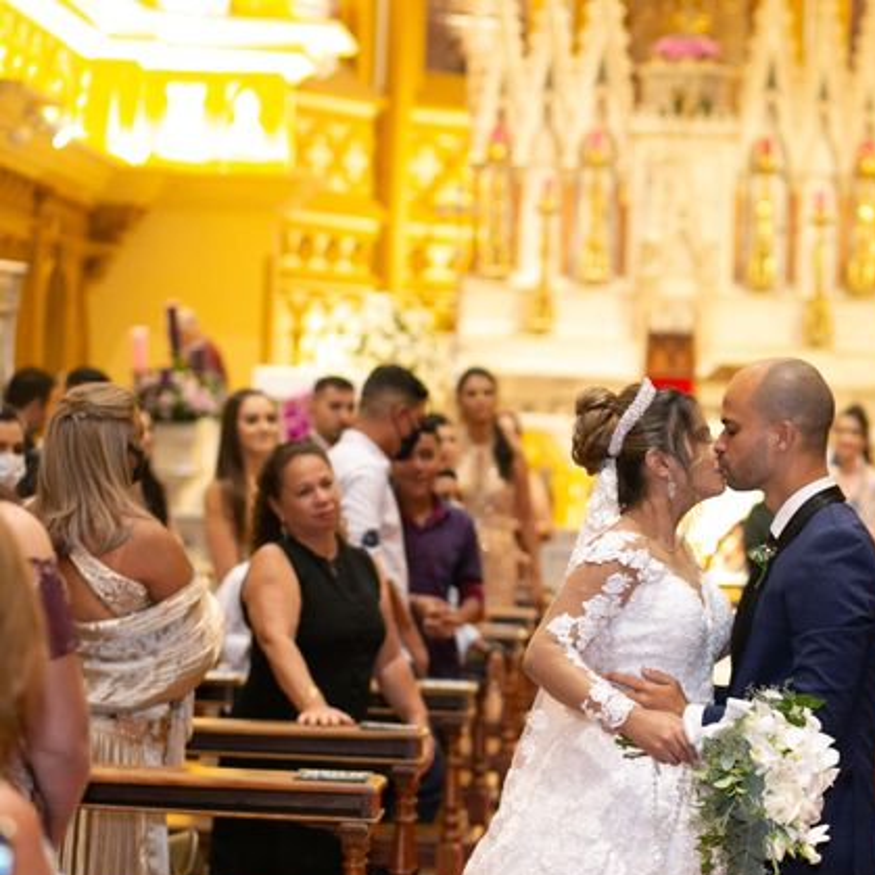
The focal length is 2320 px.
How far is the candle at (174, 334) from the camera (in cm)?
1149.2
